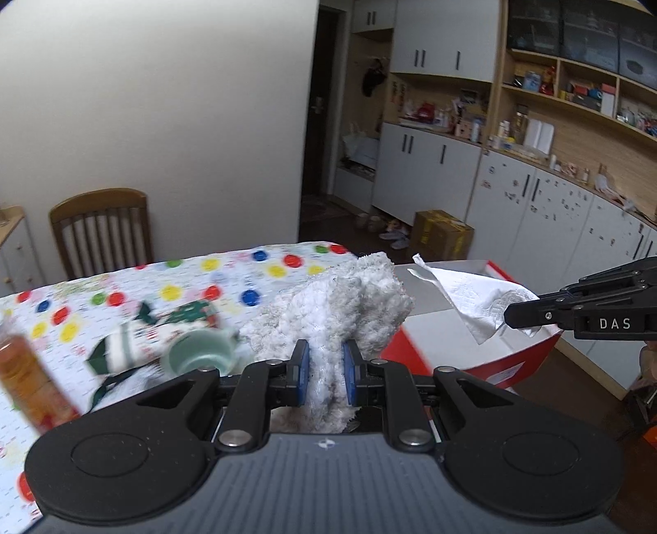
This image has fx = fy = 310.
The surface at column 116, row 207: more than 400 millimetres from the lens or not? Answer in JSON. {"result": true}
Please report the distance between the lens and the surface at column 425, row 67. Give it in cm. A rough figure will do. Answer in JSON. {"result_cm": 188}
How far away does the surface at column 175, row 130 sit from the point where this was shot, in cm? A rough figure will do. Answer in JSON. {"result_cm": 100}
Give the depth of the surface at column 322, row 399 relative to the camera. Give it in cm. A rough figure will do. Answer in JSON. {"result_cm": 14}
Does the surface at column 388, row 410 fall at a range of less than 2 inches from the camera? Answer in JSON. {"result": false}
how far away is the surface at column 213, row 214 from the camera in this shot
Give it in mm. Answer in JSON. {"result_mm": 1275}
